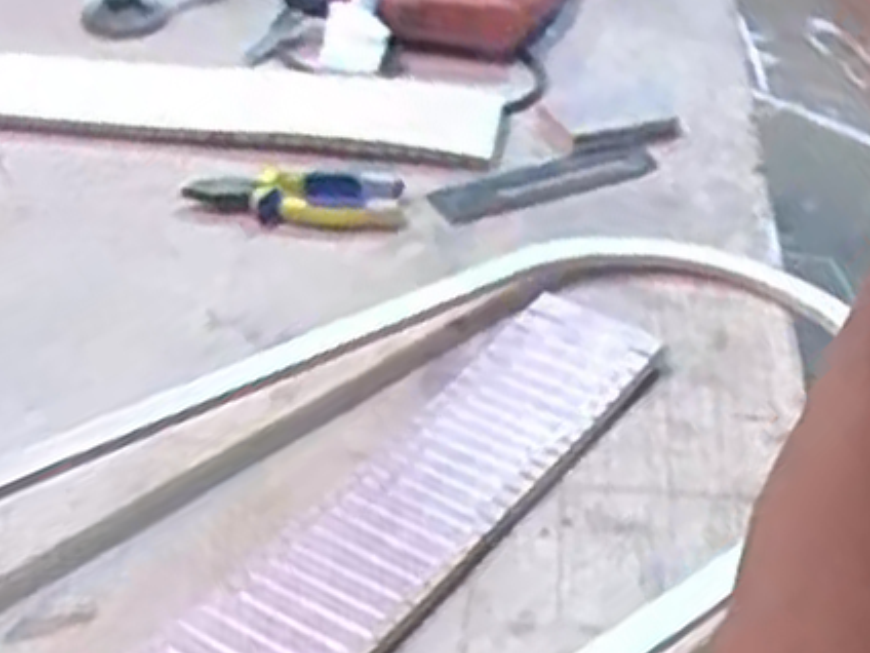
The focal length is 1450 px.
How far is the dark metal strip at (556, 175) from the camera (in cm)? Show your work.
Edge pixels: (426, 198), (681, 131)
Actual span parallel to the image plane ≈ 20.2 cm
Span in the image = √((681 − 426)² + (198 − 131)²) = 264 px
Depth = focal length × actual span ÷ span in the image = 1450 × 20.2 ÷ 264 = 110.9 cm
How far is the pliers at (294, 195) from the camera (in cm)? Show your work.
Edge pixels: (182, 196), (402, 201)
Actual span parallel to the image plane ≈ 16.0 cm
Span in the image = √((402 − 182)² + (201 − 196)²) = 220 px
Depth = focal length × actual span ÷ span in the image = 1450 × 16.0 ÷ 220 = 105.5 cm
